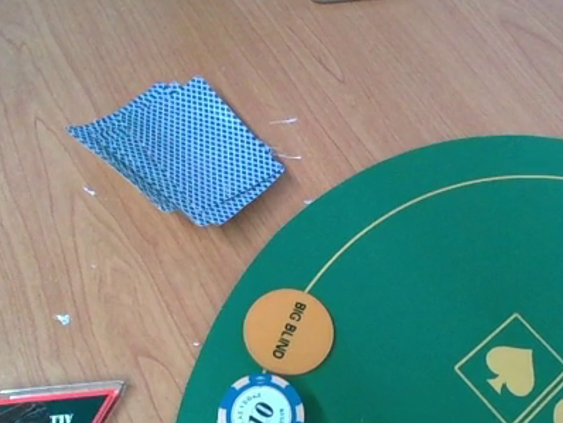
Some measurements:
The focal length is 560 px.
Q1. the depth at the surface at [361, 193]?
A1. 13.9 inches

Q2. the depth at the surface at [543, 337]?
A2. 12.2 inches

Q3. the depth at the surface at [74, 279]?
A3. 12.2 inches

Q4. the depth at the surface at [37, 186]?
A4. 13.4 inches

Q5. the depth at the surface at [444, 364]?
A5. 11.7 inches

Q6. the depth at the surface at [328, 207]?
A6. 13.6 inches

